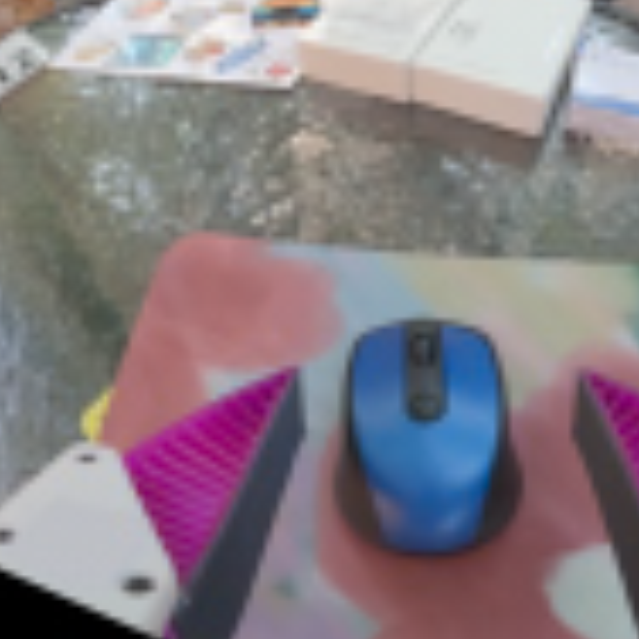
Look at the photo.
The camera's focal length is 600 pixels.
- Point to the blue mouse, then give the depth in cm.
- (431,431), 18.7 cm
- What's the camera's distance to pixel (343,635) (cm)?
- Maybe 18.8 cm.
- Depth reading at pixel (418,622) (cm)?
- Roughly 18.6 cm.
